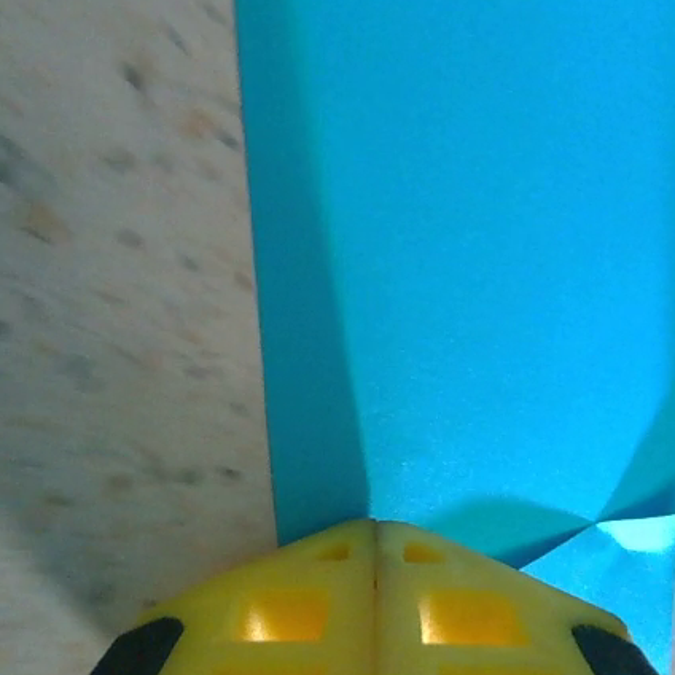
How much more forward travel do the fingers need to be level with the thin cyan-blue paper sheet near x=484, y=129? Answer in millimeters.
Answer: About 28 millimeters.
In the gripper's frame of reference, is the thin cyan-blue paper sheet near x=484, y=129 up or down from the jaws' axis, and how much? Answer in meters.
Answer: The gripper should go 0.057 meters up.
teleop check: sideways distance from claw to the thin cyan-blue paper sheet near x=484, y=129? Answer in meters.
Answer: Just about 0.016 meters to the right.
